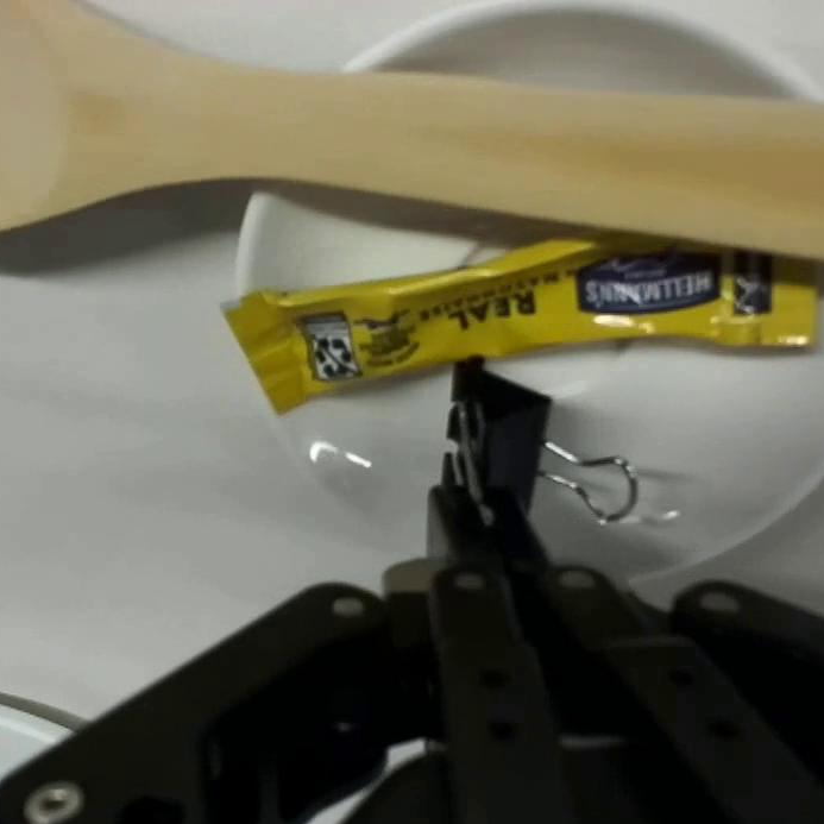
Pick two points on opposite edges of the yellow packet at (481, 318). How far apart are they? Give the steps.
Real size ≈ 10.4 cm
Edge pixels: (243, 349), (811, 277)
Apparent size = sqrt((811 - 243)^2 + (349 - 277)^2) = 573 px
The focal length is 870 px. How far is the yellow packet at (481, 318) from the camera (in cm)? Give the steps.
Distance = focal length * real size / apparent size = 870 * 10.4 / 573 = 15.8 cm
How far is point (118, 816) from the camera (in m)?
0.08
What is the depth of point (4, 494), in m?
0.26
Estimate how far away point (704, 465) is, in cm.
17.6
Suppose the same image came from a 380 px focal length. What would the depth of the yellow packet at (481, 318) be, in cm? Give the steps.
Distance = focal length * real size / apparent size = 380 * 10.4 / 573 = 6.9 cm
